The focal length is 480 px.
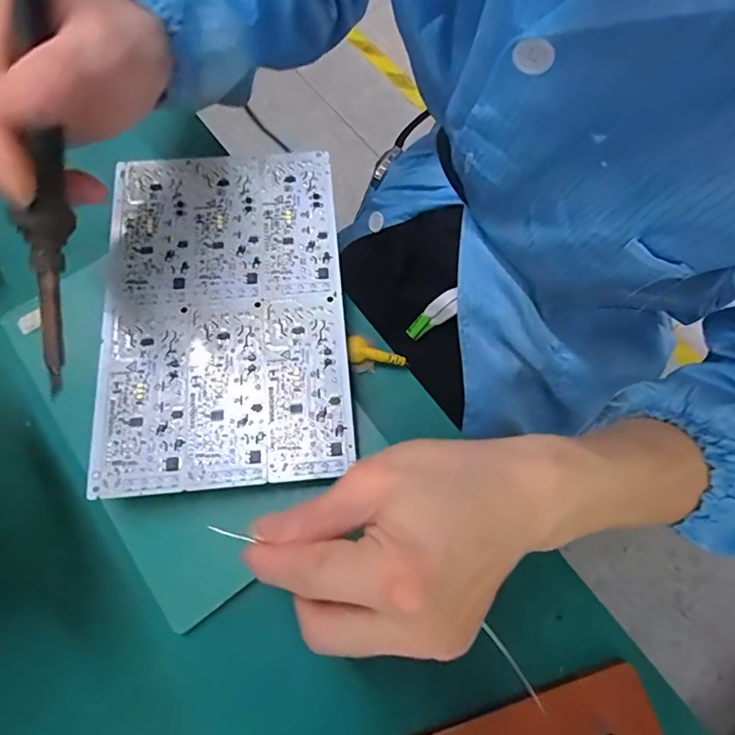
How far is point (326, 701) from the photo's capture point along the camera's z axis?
0.275 metres

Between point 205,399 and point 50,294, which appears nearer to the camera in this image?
point 50,294

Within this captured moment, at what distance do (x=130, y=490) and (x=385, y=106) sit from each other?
1287 mm

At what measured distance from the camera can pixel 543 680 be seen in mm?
234

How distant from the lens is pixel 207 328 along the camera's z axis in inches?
10.75

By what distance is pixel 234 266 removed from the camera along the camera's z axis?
28.6cm

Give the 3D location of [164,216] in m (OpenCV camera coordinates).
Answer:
(-0.125, -0.093, 0.296)

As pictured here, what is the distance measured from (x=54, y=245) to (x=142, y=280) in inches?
3.16

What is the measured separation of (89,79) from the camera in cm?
18.6

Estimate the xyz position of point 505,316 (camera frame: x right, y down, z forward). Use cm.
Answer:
(11.7, -4.3, 40.6)

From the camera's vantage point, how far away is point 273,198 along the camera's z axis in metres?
0.301

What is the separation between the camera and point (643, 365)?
41.2 centimetres

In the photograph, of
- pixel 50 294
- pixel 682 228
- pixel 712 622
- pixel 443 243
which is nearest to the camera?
pixel 50 294

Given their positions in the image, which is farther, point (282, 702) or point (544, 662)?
point (282, 702)

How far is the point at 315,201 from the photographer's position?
0.992ft

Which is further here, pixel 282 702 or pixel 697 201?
pixel 282 702

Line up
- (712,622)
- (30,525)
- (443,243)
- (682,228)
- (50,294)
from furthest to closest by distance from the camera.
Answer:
(712,622)
(443,243)
(30,525)
(682,228)
(50,294)

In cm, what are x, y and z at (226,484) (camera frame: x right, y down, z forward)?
(-7.2, 6.0, 24.5)

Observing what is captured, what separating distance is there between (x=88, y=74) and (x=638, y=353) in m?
0.418

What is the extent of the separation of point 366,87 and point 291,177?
3.613 feet

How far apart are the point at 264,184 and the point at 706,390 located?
278 mm

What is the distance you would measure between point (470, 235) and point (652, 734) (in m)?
0.345

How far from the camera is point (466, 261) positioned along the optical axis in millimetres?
412
